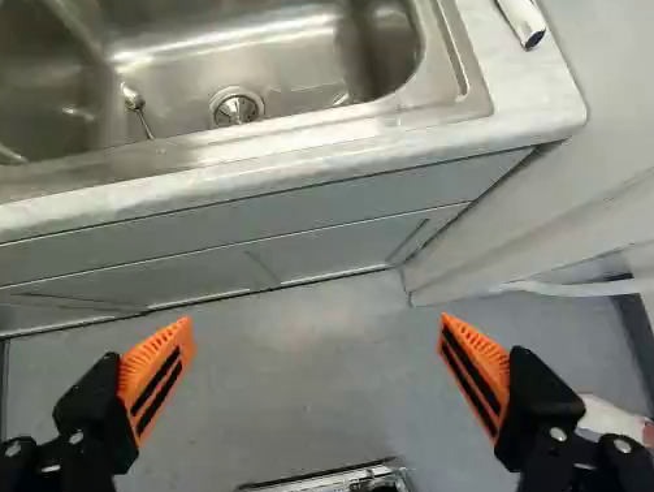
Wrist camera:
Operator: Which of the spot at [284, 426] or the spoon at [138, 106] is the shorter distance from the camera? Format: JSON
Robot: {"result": "spoon at [138, 106]"}
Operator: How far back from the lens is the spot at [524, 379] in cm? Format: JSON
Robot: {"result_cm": 11.7}
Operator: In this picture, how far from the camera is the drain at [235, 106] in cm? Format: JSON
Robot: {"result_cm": 56.5}
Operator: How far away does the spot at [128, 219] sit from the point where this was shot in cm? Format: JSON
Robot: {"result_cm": 32.7}
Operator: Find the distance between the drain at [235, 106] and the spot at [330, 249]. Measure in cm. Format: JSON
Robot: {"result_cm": 33.1}
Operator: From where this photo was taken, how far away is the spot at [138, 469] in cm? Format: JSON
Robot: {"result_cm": 100.3}
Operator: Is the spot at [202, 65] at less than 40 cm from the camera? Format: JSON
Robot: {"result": false}
